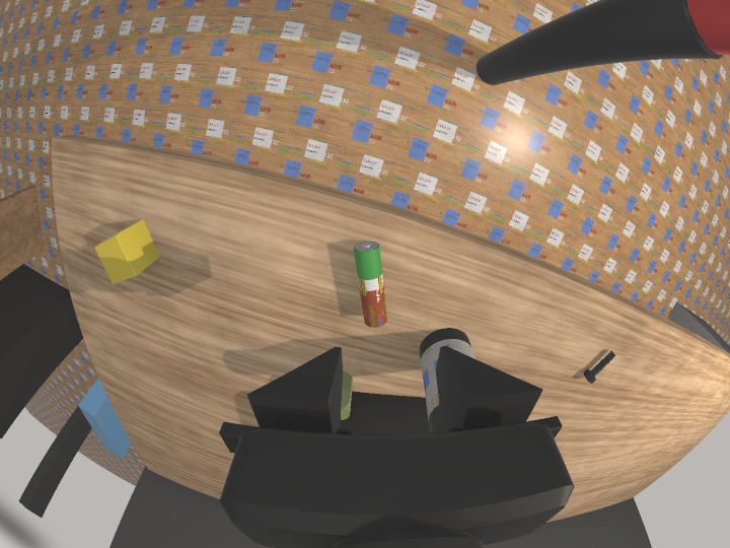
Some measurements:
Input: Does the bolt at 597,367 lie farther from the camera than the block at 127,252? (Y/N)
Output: Y
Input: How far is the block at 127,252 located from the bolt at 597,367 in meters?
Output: 0.482
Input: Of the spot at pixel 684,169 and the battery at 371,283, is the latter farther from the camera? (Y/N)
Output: N
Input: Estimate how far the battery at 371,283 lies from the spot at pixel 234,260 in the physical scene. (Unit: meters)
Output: 0.113
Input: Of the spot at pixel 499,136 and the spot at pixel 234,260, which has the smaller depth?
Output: spot at pixel 234,260
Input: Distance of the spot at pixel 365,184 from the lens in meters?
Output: 0.833
